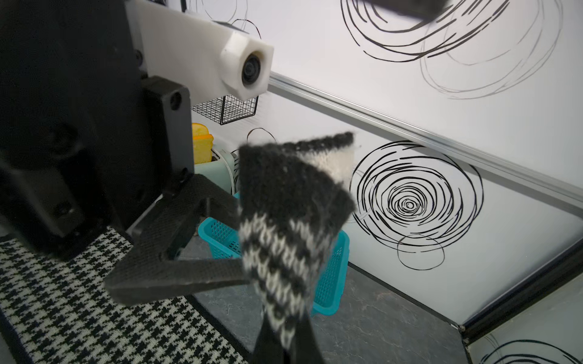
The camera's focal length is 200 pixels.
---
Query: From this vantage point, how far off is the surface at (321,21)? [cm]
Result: 49.2
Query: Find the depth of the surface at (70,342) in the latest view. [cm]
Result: 34.9
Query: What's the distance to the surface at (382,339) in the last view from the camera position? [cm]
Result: 50.0
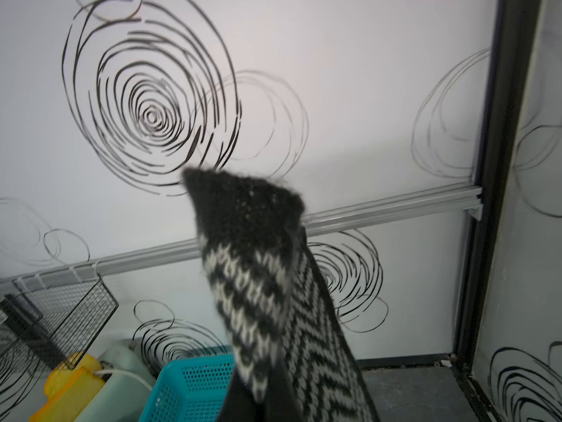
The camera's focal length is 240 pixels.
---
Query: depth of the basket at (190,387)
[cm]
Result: 64.8
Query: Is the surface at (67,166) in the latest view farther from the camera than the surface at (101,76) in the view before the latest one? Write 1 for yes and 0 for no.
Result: 1
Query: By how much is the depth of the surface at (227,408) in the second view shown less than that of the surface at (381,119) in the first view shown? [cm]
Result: 44.3
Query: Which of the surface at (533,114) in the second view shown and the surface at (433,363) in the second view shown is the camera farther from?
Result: surface at (433,363) in the second view shown
